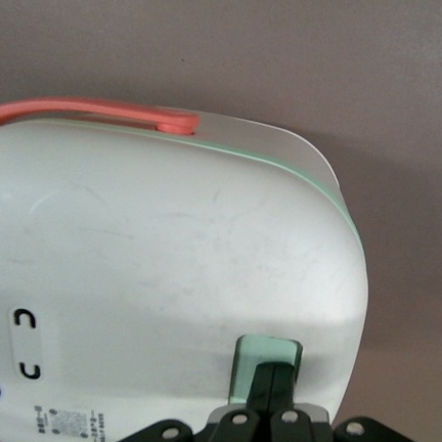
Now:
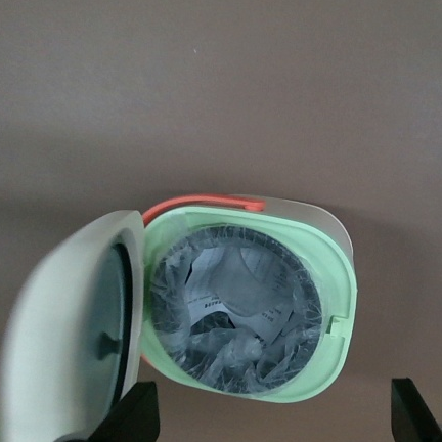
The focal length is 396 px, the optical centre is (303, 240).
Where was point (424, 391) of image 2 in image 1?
[417, 379]
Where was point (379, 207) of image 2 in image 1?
[380, 135]
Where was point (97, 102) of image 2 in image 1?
out of view
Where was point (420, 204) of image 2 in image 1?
[441, 132]
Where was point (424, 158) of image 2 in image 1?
out of view
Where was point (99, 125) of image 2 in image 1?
out of view
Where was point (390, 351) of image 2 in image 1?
[379, 333]
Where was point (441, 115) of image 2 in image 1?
out of view
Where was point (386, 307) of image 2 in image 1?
[378, 278]
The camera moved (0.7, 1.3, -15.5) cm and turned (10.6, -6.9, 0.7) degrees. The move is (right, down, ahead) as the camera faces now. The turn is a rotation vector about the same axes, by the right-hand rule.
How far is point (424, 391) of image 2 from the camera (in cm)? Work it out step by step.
In image 1: (417, 379)
Lens distortion: small
With the camera's turn undone = (417, 379) rotated by (-10.6, 6.9, -0.7) degrees = (487, 475)
Shift in y = 475 − 391 = 84 px
Pixels from centre = 475 − 240 = 235 px
Depth = (focal length × move down − pixels from centre × move ahead) / shift = (396 × 1.3 − 235 × (-15.5)) / 84 = (514.8 − (-3642.5)) / 84 = 4157.3 / 84 = 49.5 cm
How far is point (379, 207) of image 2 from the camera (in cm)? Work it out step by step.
In image 1: (380, 135)
Lens distortion: small
With the camera's turn undone = (380, 135) rotated by (-10.6, 6.9, -0.7) degrees = (427, 207)
Shift in x = 427 − 379 = 48 px
Pixels from centre = 427 − 303 = 124 px
Depth = (focal length × move right − pixels from centre × move ahead) / shift = (396 × 0.7 − 124 × (-15.5)) / 48 = (277.2 − (-1922)) / 48 = 2199.2 / 48 = 45.8 cm
